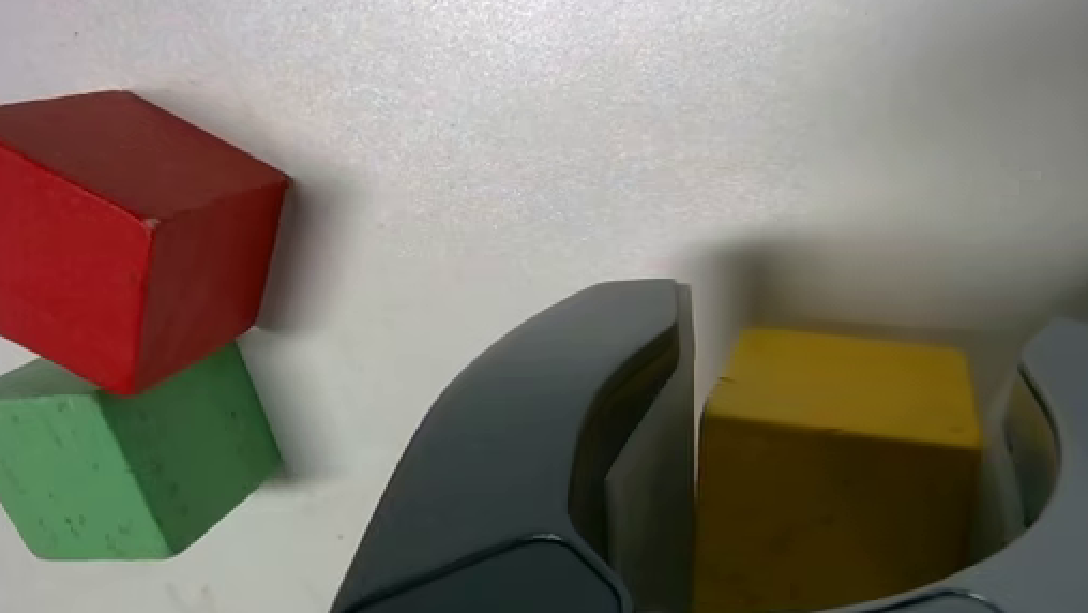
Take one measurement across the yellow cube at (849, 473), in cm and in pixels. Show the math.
Physical span ≈ 3.8 cm
Edges: (701, 473), (979, 473)
Span in pixels = 979 - 701 = 278 px
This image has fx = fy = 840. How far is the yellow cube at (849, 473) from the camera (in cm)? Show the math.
Distance = focal length * physical span / span in pixels = 840 * 3.8 / 278 = 11.5 cm
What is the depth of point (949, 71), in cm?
14.5
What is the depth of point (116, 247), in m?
0.15
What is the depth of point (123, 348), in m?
0.16
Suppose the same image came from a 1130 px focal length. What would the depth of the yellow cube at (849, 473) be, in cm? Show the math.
Distance = focal length * physical span / span in pixels = 1130 * 3.8 / 278 = 15.4 cm
